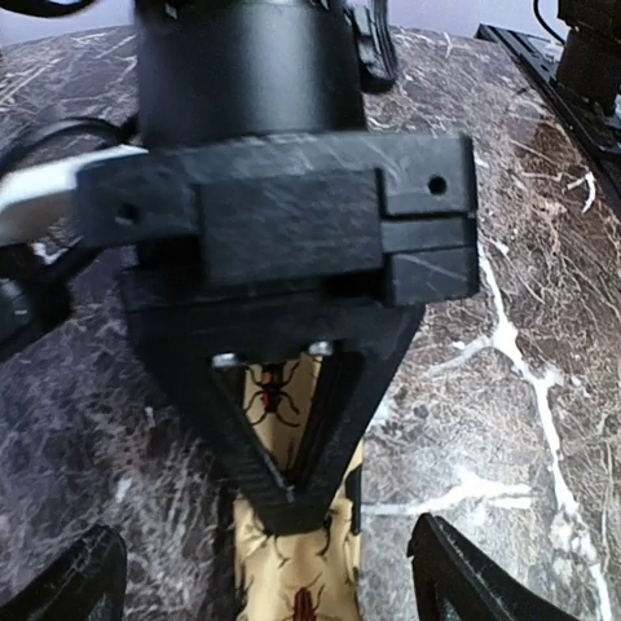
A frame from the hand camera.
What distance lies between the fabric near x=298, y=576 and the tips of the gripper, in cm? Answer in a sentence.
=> The separation between the fingertips and the fabric near x=298, y=576 measures 3.4 centimetres.
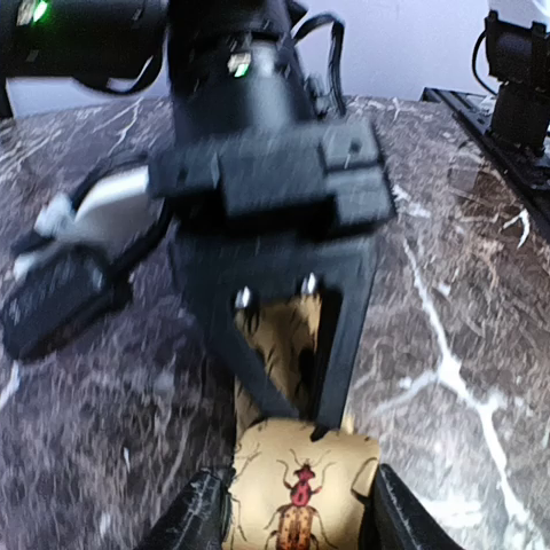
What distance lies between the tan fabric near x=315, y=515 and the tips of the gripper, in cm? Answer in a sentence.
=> The separation between the fingertips and the tan fabric near x=315, y=515 measures 1.6 centimetres.
